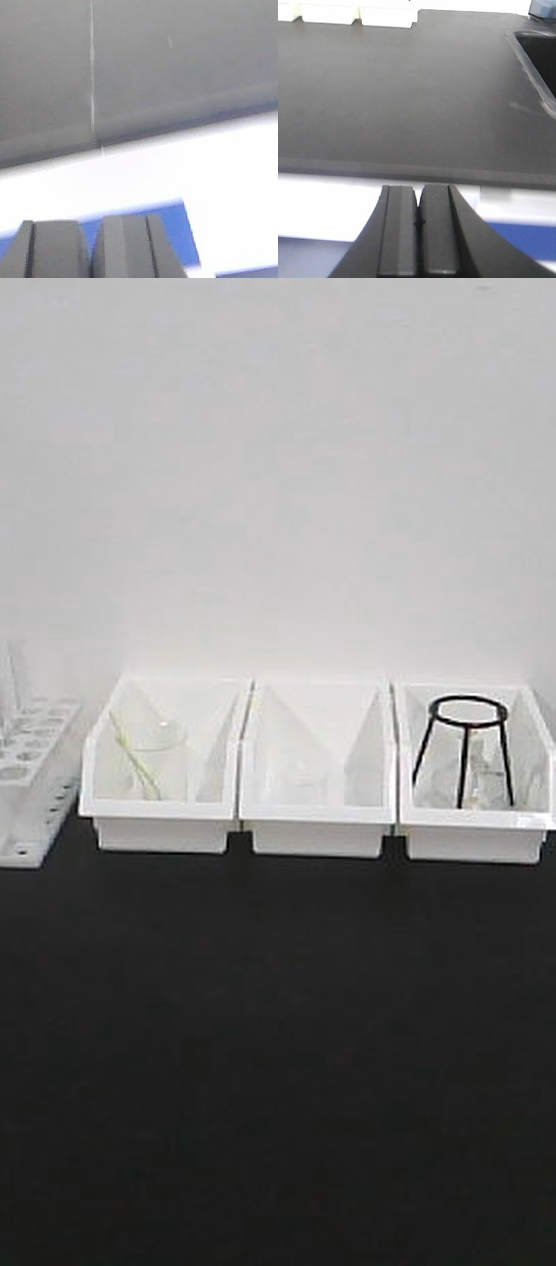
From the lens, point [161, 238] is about 0.110 m away.
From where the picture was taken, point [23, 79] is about 0.428 m away.
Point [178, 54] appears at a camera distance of 0.398 m.
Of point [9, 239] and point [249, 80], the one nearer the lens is point [249, 80].
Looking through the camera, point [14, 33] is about 0.489 m away.
